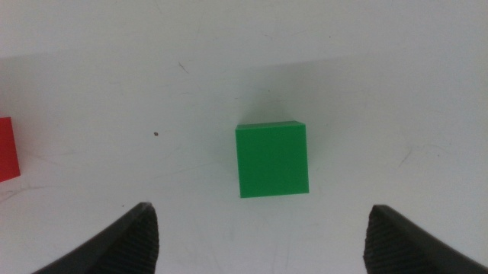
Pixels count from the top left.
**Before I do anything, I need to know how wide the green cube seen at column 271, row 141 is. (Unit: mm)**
I'd say 48 millimeters.

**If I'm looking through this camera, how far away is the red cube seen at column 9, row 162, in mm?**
Approximately 281 millimeters.

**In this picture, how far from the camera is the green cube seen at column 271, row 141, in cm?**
It's 24.1 centimeters away.

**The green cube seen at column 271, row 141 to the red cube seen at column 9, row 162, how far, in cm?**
Straight line: 21.5 centimeters.

